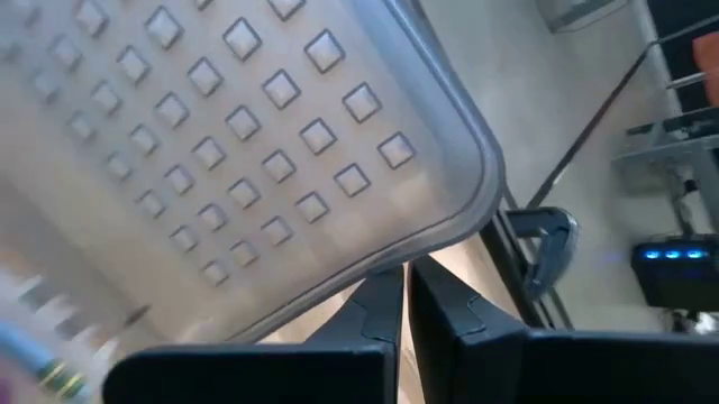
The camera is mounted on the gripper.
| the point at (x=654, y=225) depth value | 111.3 inches. |
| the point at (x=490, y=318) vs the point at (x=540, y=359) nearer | The point at (x=540, y=359). |
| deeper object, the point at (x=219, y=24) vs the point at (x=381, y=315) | The point at (x=219, y=24). |
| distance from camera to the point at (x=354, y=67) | 3.4 inches. |
